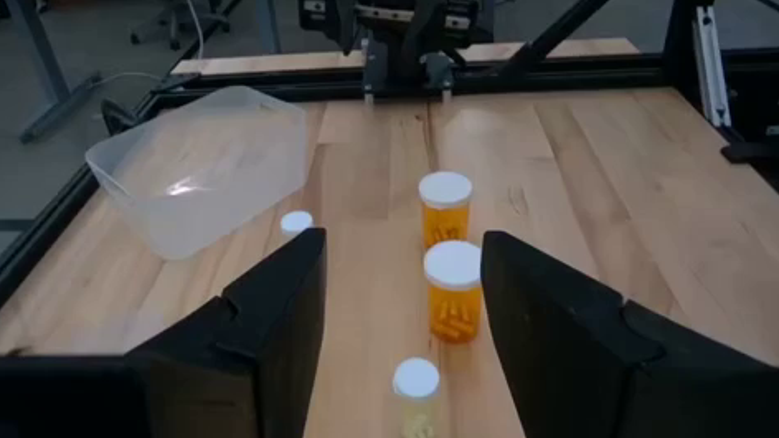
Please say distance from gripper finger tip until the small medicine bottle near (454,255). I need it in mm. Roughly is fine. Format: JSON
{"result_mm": 284}
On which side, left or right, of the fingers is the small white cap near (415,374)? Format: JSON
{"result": "right"}
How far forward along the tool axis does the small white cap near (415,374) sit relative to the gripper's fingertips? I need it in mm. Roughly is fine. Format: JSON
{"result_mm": 156}
